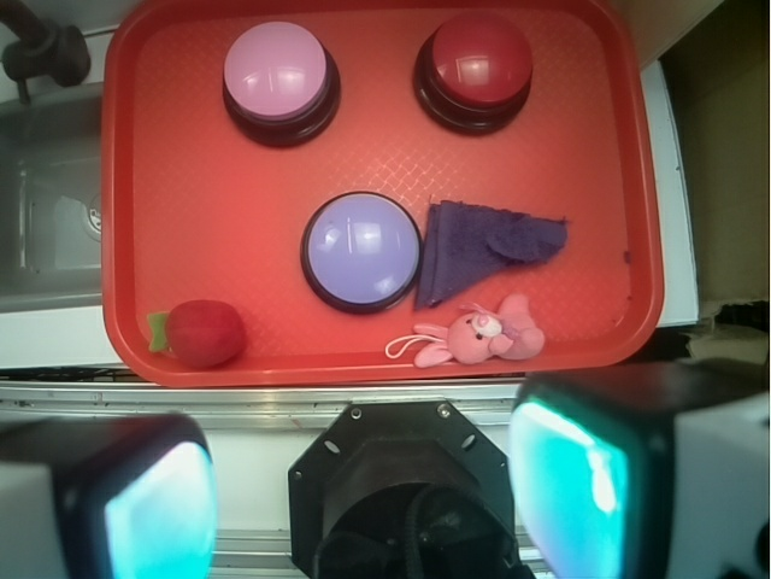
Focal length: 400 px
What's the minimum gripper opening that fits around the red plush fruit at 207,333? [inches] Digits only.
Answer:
1.7
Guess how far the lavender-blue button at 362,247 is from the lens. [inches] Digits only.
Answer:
10.1
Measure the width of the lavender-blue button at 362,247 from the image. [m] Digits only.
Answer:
0.076
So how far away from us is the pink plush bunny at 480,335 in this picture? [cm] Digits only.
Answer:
25.7
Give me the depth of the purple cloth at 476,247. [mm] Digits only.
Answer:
275
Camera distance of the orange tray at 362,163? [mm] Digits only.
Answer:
290
